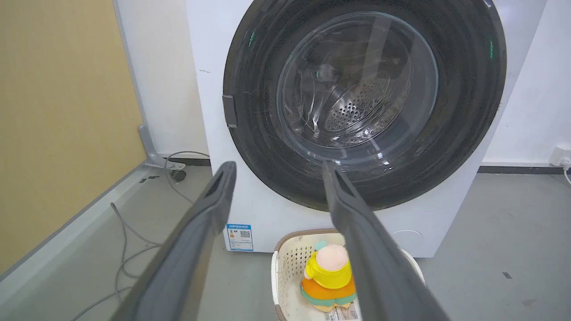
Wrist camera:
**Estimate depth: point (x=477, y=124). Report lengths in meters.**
Approximately 0.386m.

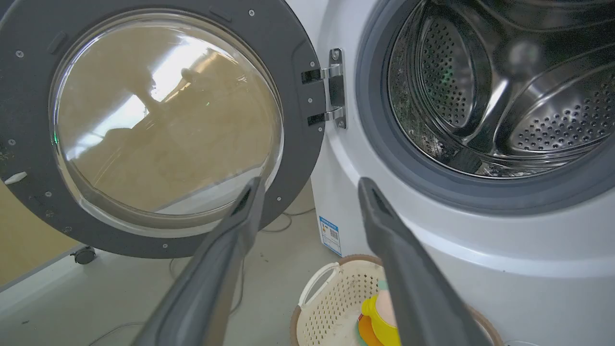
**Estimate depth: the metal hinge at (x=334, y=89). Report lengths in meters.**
Approximately 0.417m.

